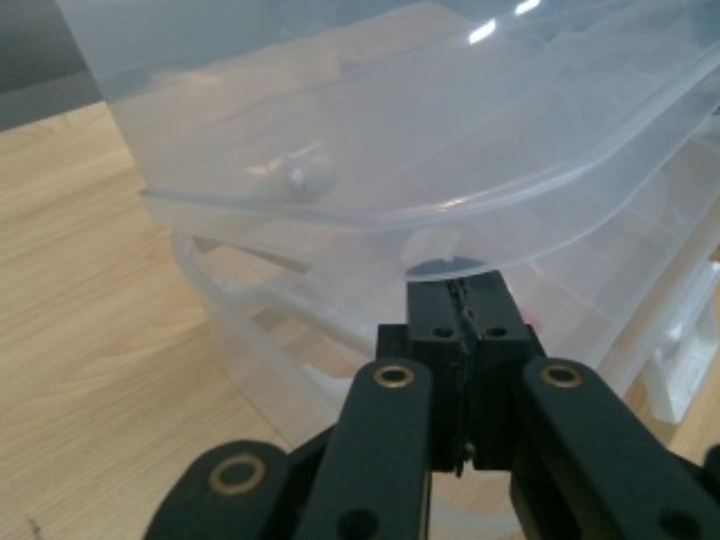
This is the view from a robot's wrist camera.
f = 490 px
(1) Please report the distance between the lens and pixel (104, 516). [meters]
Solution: 0.235 meters
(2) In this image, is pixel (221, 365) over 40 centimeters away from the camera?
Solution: no
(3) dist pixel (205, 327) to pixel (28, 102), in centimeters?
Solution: 139.0 centimeters
